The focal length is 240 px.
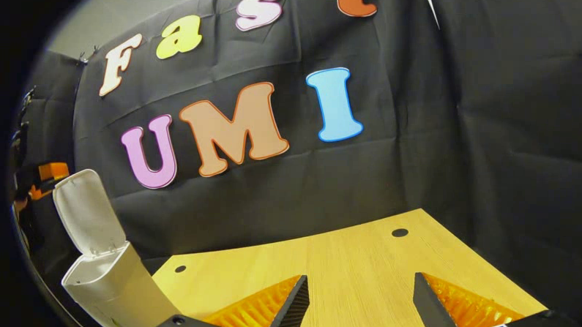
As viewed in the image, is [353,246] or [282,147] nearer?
[353,246]

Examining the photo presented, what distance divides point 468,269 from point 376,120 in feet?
2.016

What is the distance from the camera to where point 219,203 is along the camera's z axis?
0.880 meters

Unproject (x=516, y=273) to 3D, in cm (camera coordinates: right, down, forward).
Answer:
(81.4, 44.6, 50.3)

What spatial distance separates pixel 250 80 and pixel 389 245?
0.779 meters

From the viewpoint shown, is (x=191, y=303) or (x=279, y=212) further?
(x=279, y=212)

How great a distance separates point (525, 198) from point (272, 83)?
3.143 ft

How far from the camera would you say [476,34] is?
0.521 metres

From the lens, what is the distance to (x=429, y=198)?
818 mm

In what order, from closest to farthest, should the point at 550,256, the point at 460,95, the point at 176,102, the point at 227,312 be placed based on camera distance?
the point at 227,312 < the point at 550,256 < the point at 460,95 < the point at 176,102

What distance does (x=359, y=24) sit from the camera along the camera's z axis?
75.1cm

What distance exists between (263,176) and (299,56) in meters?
0.498

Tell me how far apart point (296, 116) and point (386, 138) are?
326 millimetres

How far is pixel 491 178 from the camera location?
638 mm

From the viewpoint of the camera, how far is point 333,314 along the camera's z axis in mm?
414

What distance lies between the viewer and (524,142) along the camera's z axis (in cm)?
46.2

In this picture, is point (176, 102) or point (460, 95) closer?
point (460, 95)

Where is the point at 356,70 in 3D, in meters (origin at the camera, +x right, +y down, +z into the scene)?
(0.208, -0.382, 0.779)

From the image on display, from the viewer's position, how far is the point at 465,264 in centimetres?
42.0

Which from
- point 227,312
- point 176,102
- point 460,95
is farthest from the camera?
point 176,102

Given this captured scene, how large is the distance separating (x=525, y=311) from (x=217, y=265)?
905mm

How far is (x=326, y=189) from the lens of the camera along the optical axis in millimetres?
844

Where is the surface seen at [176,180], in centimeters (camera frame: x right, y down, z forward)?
(-46.3, 5.6, 88.0)
